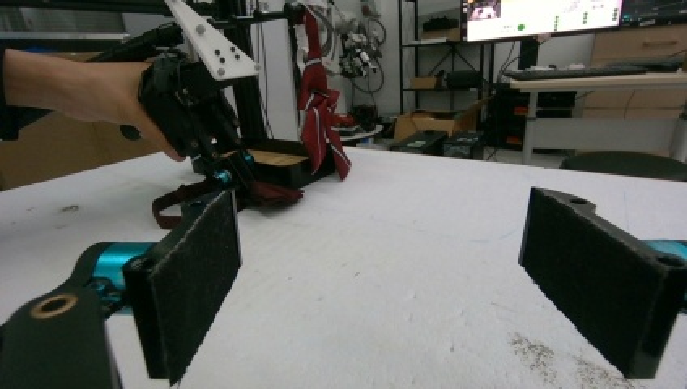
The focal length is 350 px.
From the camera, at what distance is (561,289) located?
0.09 meters

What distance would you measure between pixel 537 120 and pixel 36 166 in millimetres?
2306

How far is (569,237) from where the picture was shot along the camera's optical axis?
0.08 meters

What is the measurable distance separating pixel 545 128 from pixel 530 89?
474mm

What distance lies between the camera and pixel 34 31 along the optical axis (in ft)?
6.67

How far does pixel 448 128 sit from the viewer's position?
2.46m

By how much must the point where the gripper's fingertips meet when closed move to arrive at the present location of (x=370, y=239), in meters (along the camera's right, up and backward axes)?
(0.012, -0.029, -0.167)

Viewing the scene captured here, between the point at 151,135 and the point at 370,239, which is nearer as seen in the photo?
the point at 370,239

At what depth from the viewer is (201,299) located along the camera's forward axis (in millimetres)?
80

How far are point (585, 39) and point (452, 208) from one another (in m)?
2.77

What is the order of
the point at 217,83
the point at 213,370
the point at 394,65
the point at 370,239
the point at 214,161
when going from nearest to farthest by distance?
the point at 213,370 < the point at 370,239 < the point at 217,83 < the point at 214,161 < the point at 394,65

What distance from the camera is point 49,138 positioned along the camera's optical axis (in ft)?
5.22

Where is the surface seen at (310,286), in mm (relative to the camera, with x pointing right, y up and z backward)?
(-21, -60, -228)

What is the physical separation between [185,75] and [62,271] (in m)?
0.18

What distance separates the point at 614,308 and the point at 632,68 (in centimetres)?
162.8

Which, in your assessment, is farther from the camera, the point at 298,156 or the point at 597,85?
the point at 597,85

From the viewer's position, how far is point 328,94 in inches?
15.09

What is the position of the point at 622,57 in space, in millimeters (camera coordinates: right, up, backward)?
(1540, 751, -1925)

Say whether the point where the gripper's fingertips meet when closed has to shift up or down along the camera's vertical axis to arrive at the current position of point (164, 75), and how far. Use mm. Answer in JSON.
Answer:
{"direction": "up", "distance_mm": 110}

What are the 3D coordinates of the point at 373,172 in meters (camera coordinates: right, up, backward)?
(0.037, 0.026, -0.436)

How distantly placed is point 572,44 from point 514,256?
9.296ft

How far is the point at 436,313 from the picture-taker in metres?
0.20

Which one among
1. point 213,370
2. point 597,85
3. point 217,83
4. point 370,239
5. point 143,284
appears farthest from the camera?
point 597,85

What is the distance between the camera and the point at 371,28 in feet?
10.79

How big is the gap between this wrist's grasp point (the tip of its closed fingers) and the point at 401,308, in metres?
0.11

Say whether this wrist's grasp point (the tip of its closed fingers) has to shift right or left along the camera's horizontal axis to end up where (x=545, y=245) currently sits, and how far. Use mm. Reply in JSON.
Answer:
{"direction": "right", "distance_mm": 44}

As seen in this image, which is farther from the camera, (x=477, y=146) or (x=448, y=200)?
(x=477, y=146)
